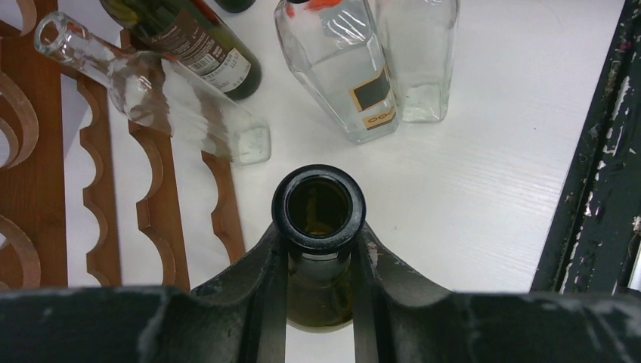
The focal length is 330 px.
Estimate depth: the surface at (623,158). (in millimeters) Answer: Roughly 317 mm.
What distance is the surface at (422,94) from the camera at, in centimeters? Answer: I'd say 30.7 cm.
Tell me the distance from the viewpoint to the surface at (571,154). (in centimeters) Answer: Depth: 33.3 cm.
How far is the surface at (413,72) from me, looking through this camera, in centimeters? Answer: 26.6 cm from the camera.
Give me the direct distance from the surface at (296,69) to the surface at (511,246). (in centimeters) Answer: Just about 27.7 cm.
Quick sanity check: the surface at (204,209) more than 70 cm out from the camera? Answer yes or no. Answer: No
